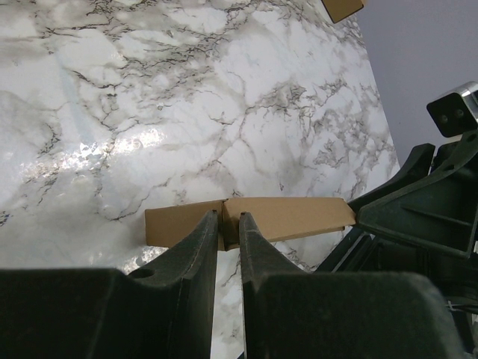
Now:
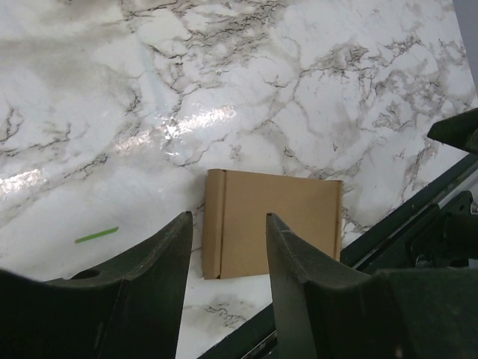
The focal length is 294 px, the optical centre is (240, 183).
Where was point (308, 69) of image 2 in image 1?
[253, 106]
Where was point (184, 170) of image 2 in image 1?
[118, 224]
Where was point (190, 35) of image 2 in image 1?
[126, 63]
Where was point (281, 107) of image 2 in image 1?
[228, 146]
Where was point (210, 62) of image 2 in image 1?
[150, 95]
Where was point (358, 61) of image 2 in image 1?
[298, 100]
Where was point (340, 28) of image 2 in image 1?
[281, 66]
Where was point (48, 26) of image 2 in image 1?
out of view
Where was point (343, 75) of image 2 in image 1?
[286, 113]
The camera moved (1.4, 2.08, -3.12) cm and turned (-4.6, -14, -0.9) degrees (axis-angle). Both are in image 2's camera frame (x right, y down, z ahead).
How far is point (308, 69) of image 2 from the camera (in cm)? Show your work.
In image 1: (253, 106)
Lens distortion: small
Without the rotation = (253, 106) rotated by (4.6, 14, 0.9) degrees = (330, 77)
Disparity in x = 330 − 308 = 22 px
Pixels from centre = 330 − 240 = 90 px
Depth = (focal length × move right − pixels from centre × move ahead) / disparity = (294 × 1.4 − 90 × (-3.12)) / 22 = (411.6 − (-280.8)) / 22 = 692.4 / 22 = 31.5 cm
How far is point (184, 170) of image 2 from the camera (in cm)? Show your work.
In image 1: (118, 224)
Lens distortion: small
Without the rotation = (118, 224) rotated by (4.6, 14, 0.9) degrees = (196, 197)
Disparity in y = 197 − 170 = 27 px
Pixels from centre = 197 − 183 = 14 px
Depth = (focal length × move down − pixels from centre × move ahead) / disparity = (294 × 2.08 − 14 × (-3.12)) / 27 = (611.52 − (-43.68)) / 27 = 655.2 / 27 = 24.3 cm
